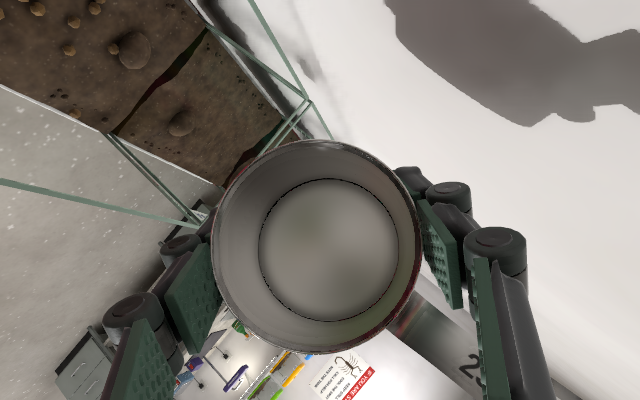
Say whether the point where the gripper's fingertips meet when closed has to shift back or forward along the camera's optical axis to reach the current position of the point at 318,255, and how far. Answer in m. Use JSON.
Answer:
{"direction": "forward", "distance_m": 0.024}

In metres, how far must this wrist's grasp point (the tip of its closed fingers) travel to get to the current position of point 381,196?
0.035

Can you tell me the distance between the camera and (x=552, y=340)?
2.475 ft

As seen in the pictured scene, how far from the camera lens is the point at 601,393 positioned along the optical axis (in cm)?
96.1

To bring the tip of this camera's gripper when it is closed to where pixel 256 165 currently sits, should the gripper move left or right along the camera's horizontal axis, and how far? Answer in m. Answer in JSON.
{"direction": "left", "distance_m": 0.024}

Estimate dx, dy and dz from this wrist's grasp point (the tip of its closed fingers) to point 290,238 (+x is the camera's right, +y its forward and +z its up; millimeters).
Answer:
(-14, 27, -8)

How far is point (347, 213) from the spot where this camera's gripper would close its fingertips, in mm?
30

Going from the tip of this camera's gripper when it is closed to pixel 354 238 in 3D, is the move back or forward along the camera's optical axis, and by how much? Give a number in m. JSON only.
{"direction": "forward", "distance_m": 0.023}

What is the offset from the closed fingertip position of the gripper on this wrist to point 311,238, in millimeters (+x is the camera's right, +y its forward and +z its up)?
(-3, 26, -8)

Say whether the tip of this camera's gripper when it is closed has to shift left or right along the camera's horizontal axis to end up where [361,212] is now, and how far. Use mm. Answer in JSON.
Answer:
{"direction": "right", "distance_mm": 22}

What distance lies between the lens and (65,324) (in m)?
3.145

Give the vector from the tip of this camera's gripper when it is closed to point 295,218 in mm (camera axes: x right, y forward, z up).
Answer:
(-11, 28, 2)

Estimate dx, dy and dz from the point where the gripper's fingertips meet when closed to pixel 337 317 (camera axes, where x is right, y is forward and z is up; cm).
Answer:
(1.0, 1.8, -4.5)

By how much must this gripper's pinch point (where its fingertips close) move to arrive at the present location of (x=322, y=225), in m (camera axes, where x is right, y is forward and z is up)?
(0.002, 0.026, -0.002)

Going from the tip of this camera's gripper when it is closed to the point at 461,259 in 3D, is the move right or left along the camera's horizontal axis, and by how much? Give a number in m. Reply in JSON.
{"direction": "right", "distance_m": 0.045}

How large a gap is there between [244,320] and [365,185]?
0.084 meters

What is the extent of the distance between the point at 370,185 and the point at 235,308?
8.1cm

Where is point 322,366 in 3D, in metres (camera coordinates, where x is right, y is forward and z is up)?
(0.022, 3.474, -1.482)

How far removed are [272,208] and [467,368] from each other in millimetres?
114

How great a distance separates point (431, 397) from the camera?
3.232 meters
